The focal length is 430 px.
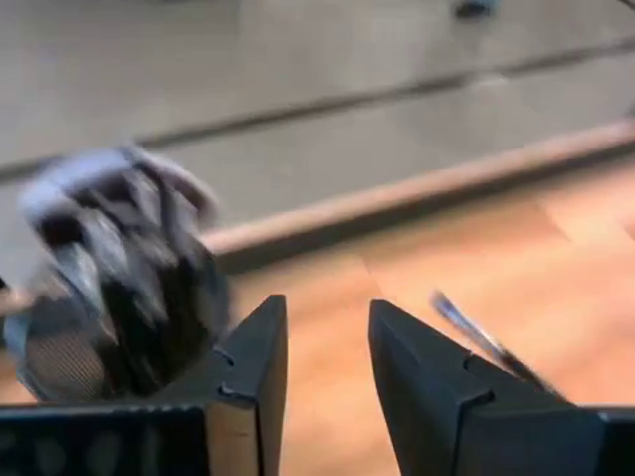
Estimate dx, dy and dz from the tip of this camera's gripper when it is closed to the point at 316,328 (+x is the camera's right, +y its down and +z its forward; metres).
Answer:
(-0.005, 0.039, 0.171)

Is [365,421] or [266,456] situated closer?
[266,456]

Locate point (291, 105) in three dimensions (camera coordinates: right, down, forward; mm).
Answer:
(-105, -526, 1697)

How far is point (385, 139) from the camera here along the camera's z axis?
1637 millimetres

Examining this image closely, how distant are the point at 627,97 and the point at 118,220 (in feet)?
7.768

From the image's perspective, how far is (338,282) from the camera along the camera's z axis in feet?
0.993

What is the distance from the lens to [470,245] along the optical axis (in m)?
0.336

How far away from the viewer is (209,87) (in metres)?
1.714

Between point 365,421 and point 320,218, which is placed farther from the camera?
point 320,218

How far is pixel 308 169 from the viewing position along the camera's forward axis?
1.511 meters

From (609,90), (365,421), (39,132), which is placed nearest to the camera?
(365,421)

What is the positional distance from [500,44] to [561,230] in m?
2.092

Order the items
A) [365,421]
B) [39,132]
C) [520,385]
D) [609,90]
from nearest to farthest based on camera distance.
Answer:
[520,385], [365,421], [39,132], [609,90]

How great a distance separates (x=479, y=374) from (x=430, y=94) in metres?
1.917

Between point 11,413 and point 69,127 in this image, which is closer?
point 11,413

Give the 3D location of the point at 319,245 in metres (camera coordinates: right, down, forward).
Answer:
(0.001, 0.005, 0.317)

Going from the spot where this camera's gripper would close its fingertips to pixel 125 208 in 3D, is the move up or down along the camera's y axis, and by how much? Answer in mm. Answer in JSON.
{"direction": "up", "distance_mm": 33}

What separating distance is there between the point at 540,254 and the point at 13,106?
1859 millimetres

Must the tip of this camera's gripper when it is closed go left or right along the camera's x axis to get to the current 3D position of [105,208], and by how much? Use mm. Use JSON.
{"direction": "left", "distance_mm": 92}

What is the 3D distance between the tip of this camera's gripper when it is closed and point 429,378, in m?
0.040

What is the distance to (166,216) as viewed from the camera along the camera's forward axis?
18.6cm

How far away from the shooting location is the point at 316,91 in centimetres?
176.1

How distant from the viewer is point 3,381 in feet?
0.787

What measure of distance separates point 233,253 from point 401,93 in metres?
1.684

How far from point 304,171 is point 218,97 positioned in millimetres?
511

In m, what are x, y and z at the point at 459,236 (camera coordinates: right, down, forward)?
(0.110, -0.002, 0.340)

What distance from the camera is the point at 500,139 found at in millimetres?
1699
